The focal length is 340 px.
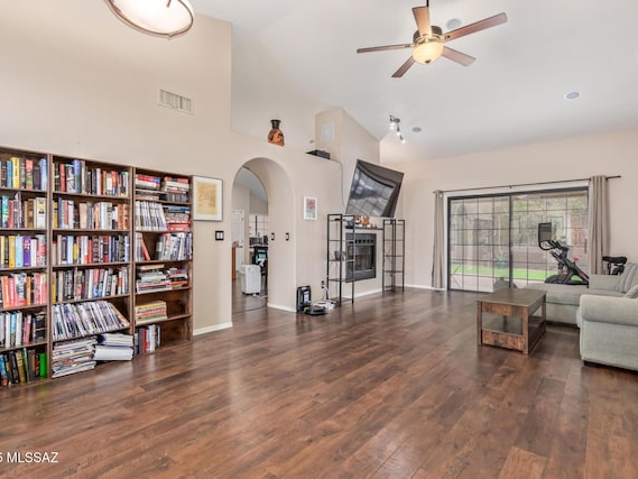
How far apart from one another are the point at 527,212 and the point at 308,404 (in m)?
6.18

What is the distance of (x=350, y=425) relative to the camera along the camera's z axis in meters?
2.10

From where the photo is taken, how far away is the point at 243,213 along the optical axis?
33.3 feet

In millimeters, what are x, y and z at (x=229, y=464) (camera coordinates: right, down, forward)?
(-461, 1159, 1745)

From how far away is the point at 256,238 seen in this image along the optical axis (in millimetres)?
10526

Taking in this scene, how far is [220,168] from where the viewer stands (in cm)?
424

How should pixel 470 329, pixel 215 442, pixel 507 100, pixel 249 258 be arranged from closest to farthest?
pixel 215 442 < pixel 470 329 < pixel 507 100 < pixel 249 258

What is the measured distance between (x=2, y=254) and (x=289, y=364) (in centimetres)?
247

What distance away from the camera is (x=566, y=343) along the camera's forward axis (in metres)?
3.74

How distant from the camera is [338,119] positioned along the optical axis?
6.10 metres

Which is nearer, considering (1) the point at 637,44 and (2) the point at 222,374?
(2) the point at 222,374

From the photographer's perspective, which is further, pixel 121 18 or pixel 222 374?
pixel 222 374

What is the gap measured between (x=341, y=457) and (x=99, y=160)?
315 centimetres

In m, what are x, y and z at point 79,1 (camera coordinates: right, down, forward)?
(-2.21, -2.19, 3.13)

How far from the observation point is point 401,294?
273 inches

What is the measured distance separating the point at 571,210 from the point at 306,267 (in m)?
4.97

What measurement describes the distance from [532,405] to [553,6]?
382 cm

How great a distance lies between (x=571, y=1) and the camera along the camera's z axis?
339 cm

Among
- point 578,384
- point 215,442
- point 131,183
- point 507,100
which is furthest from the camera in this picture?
point 507,100

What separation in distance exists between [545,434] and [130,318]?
347cm

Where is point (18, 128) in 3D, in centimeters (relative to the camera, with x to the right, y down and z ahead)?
(-249, -92, 282)

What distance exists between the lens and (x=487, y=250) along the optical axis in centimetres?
710

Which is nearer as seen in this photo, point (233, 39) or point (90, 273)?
point (90, 273)
